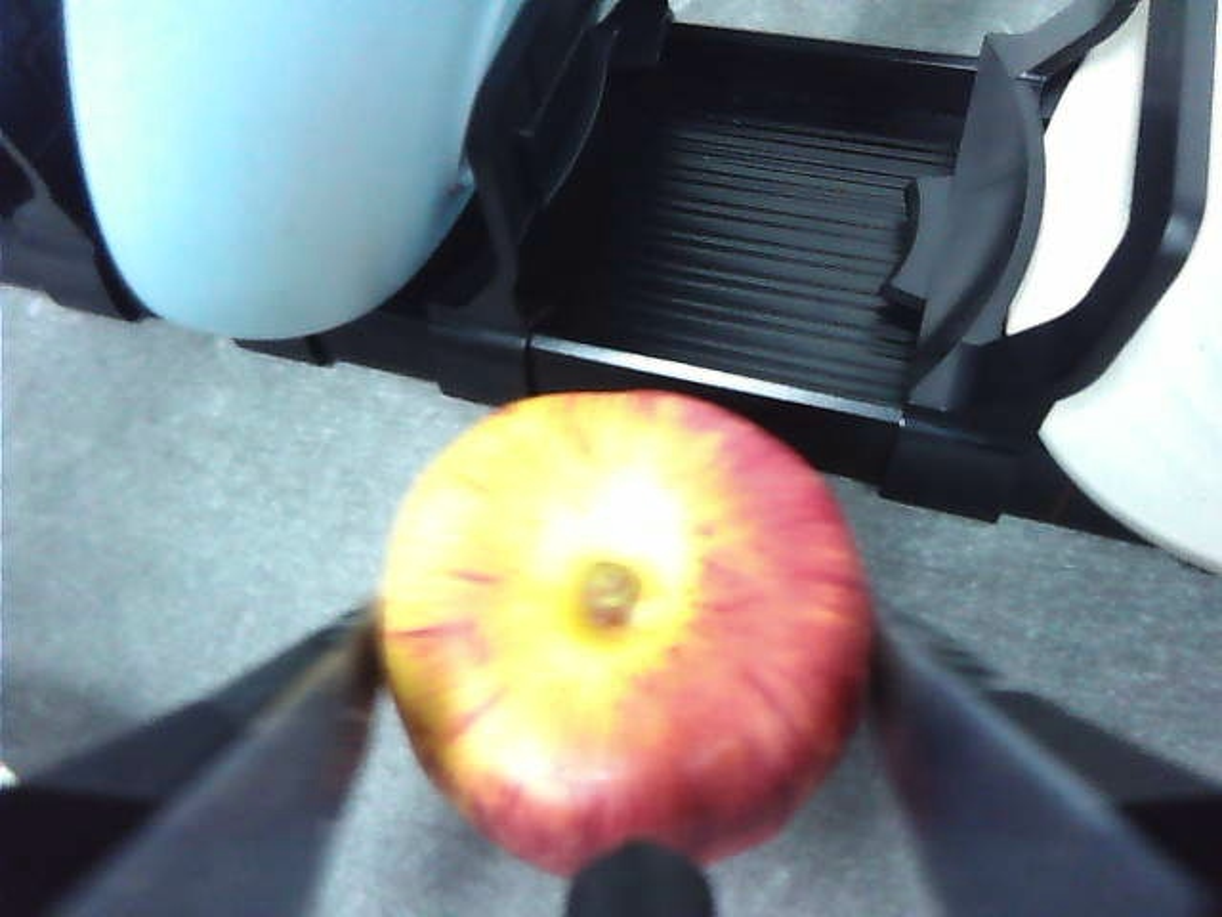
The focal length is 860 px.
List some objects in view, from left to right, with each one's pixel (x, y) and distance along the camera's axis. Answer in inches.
1. light blue cup: [254, 169], 3.8 in
2. black dish rack: [829, 245], 8.1 in
3. white plate: [1142, 442], 5.2 in

